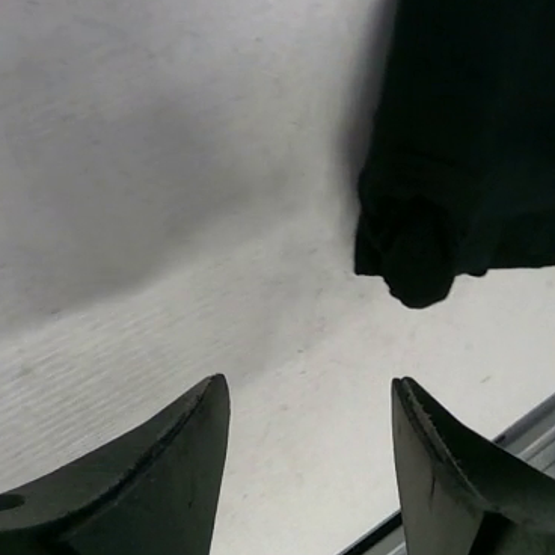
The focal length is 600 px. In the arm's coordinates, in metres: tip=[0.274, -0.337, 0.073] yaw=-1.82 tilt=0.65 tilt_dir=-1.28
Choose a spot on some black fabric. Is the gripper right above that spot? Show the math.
Black fabric: at (513, 157)
Where the gripper would land: (222, 293)
Gap right in the image ≈ 0.109 m
Gap up in the image ≈ 0.030 m
Image right, in the arm's axes = (cos(yaw), sin(yaw)) = (cos(-1.82), sin(-1.82)) = (-0.247, -0.969)
Image up, in the arm's axes = (-sin(yaw), cos(yaw)) = (0.969, -0.247)
Move = gap right × image right + gap up × image up = 0.109 × (-0.247, -0.969) + 0.030 × (0.969, -0.247) = (0.002, -0.113) m
New position = tip + move = (0.274, -0.337) + (0.002, -0.113) = (0.276, -0.450) m
Distance to move = √(0.002² + (-0.113)²) = 0.113 m
Lined up (within 0.02 m)? 0.113 ≥ 0.02, so no
